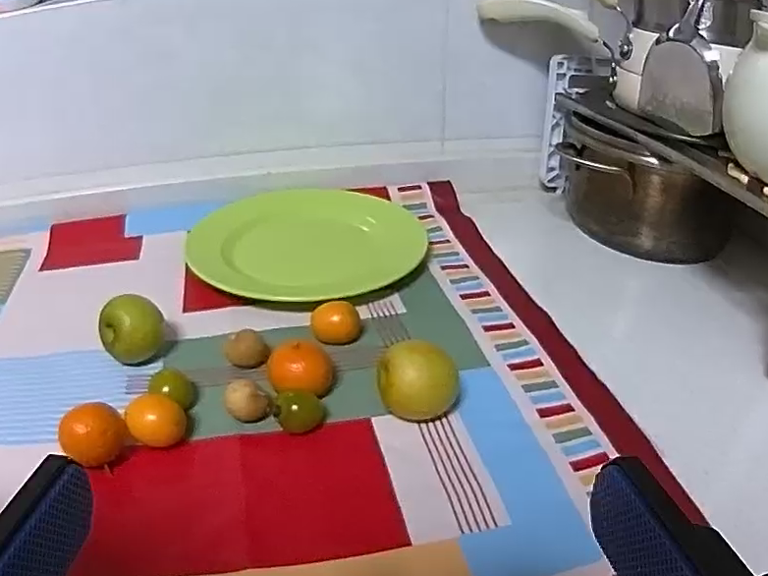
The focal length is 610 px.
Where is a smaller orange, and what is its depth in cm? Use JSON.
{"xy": [156, 420], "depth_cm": 33.6}
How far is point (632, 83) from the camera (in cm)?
51.3
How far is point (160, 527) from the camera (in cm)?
29.3
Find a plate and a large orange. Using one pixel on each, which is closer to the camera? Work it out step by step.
Plate: at (298, 243), depth ≈ 57.2 cm
Large orange: at (298, 367), depth ≈ 37.2 cm
Depths: 37.2 < 57.2
Closer to the camera: large orange
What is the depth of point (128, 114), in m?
0.59
